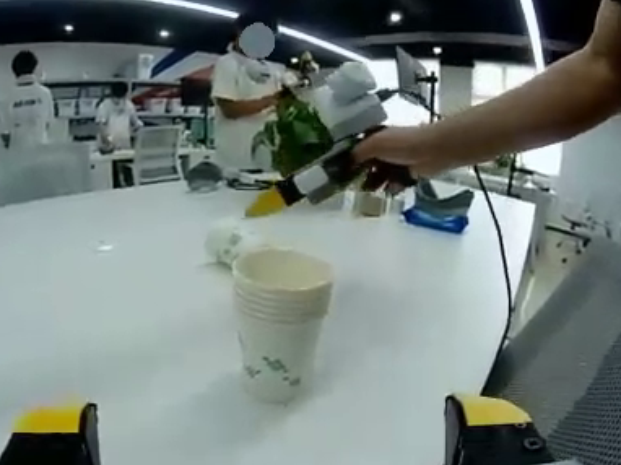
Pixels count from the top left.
1. I want to know how far pixel (x=353, y=293) is from the camera. (Unit: meters) Return JSON.
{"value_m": 0.46}
2. 0.5 meters — is pixel (x=334, y=104) closer than that to the camera? Return JSON.
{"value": true}
3. Estimate depth: pixel (x=455, y=49). (Unit: meters) Return JSON.
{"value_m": 4.85}
